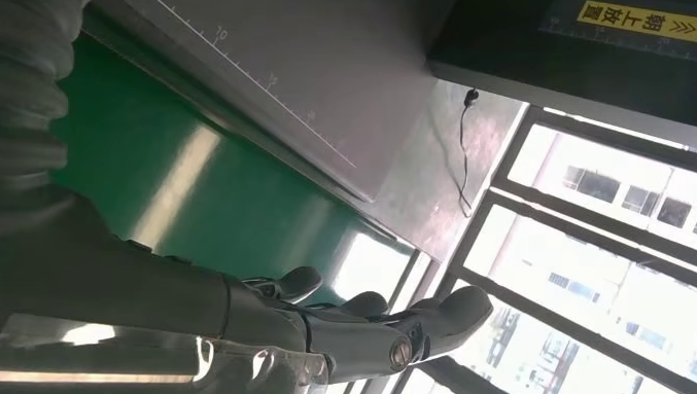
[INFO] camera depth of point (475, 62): 14.2 in.
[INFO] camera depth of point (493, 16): 14.3 in.
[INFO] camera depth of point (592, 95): 12.1 in.
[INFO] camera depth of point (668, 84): 11.2 in.
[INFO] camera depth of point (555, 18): 13.3 in.
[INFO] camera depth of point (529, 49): 13.4 in.
